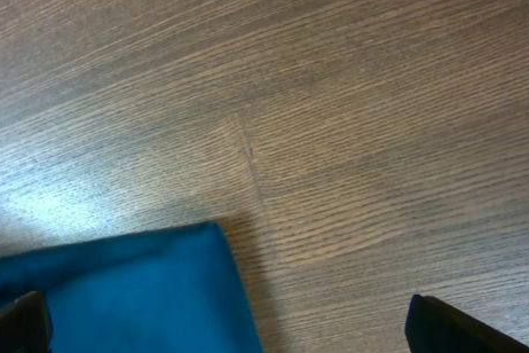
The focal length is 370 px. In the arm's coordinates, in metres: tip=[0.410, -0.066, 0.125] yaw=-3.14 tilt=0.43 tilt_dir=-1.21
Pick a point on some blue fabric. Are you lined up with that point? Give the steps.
Blue fabric: at (147, 301)
Going straight down, the gripper lands at: (272, 226)
Error right in the picture ≈ -0.076 m
Error up in the picture ≈ -0.048 m
Picture right, in the arm's axes = (cos(yaw), sin(yaw)) = (cos(-3.14), sin(-3.14)) = (-1.000, -0.002)
Picture up, in the arm's axes = (-sin(yaw), cos(yaw)) = (0.002, -1.000)
Move = error right × picture right + error up × picture up = -0.076 × (-1.000, -0.002) + (-0.048) × (0.002, -1.000) = (0.076, 0.048) m
New position = tip + move = (0.410, -0.066) + (0.076, 0.048) = (0.486, -0.018) m
Length of the move = √(0.076² + 0.048²) = 0.090 m
Lined up (within 0.02 m)? 0.090 ≥ 0.02, so no
